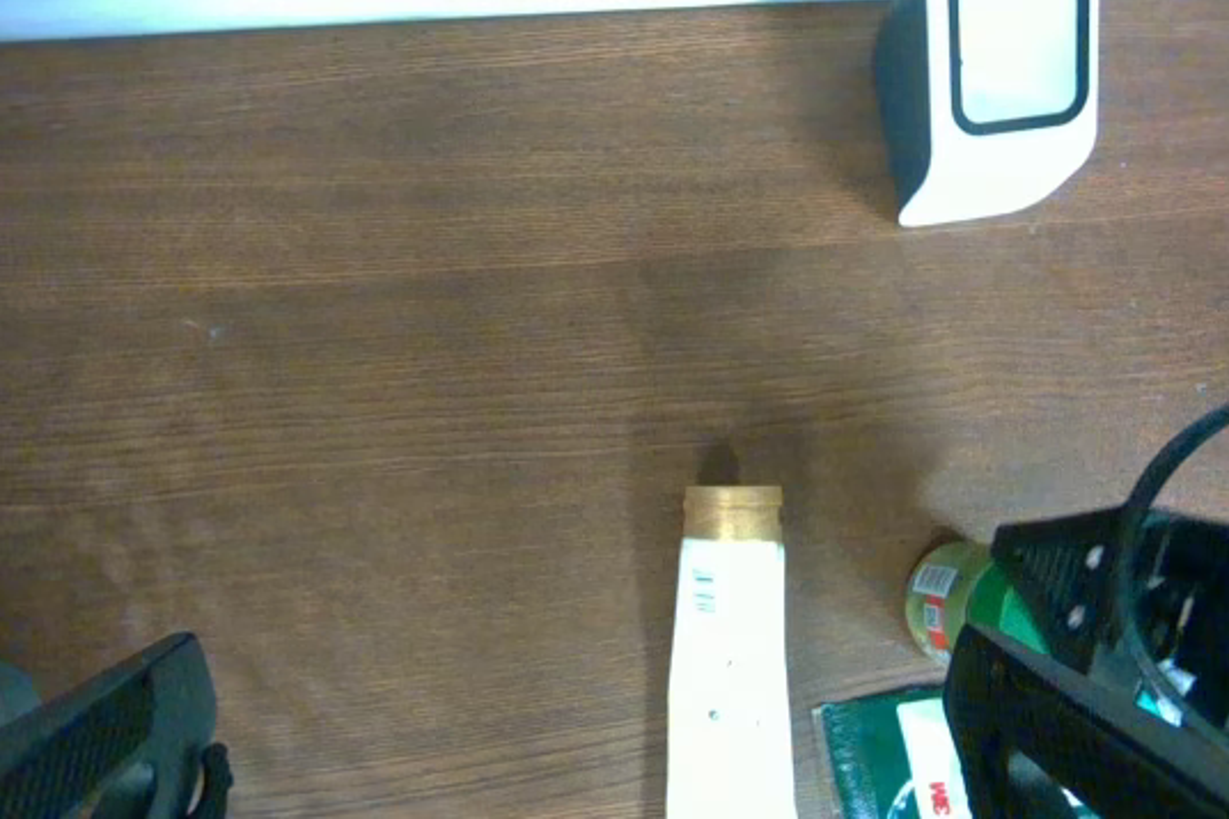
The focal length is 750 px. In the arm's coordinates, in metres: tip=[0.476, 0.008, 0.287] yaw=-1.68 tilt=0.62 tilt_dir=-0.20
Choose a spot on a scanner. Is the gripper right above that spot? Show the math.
Scanner: at (993, 108)
Spot straight below the gripper: (543, 562)
Offset right in the picture: about 0.216 m
Offset up in the picture: about 0.222 m
Picture right, in the arm's axes = (cos(yaw), sin(yaw)) = (cos(-1.68), sin(-1.68)) = (-0.109, -0.994)
Picture up, in the arm's axes = (-sin(yaw), cos(yaw)) = (0.994, -0.109)
Move = offset right * picture right + offset up * picture up = 0.216 * (-0.109, -0.994) + 0.222 * (0.994, -0.109) = (0.197, -0.239) m
Goal = tip + move = (0.476, 0.008) + (0.197, -0.239) = (0.673, -0.231) m
Distance to move = sqrt(0.197^2 + (-0.239)^2) = 0.310 m
Lined up (within 0.02 m)? 0.310 >= 0.02, so no
